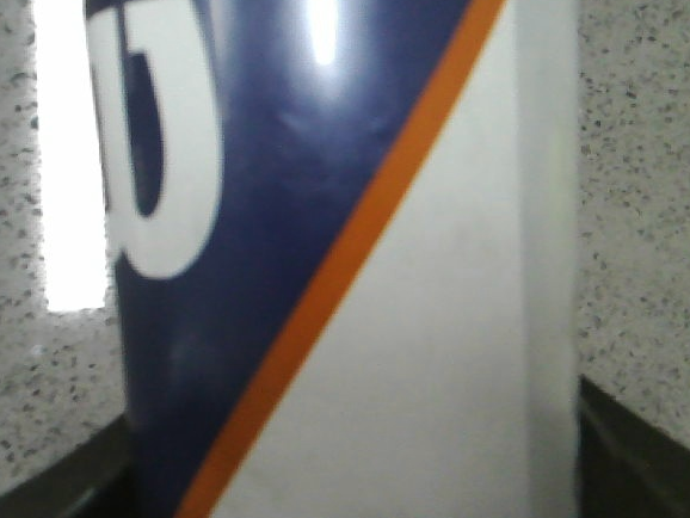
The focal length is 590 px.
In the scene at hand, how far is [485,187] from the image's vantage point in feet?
0.20

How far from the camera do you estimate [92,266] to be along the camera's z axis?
0.15 metres

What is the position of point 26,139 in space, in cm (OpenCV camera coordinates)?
(-8.0, -3.0, 14.9)

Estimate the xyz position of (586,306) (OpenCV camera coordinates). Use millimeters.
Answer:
(76, 15, 186)

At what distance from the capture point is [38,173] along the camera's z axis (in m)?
0.15

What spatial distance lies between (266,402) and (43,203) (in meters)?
0.12

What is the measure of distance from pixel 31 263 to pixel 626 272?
0.568ft

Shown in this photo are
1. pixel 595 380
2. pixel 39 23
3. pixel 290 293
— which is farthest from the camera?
pixel 595 380

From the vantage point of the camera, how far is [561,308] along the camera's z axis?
0.225ft

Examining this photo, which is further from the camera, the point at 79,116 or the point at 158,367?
the point at 79,116

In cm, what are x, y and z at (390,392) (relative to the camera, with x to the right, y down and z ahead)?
(0.5, 1.4, 6.1)

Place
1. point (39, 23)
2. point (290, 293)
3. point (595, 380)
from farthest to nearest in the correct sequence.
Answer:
1. point (595, 380)
2. point (39, 23)
3. point (290, 293)

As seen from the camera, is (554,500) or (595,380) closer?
(554,500)

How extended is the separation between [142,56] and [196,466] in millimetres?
44

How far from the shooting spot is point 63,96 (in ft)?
0.49

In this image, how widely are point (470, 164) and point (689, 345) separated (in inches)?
6.83

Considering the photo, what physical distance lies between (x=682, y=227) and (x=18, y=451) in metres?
0.20

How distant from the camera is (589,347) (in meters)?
0.19

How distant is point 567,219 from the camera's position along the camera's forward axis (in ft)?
0.22

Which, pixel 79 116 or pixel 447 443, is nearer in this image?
pixel 447 443

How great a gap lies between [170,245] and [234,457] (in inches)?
0.92

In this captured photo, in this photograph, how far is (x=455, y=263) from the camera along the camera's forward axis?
0.198ft

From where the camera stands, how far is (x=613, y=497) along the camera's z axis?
0.07 metres
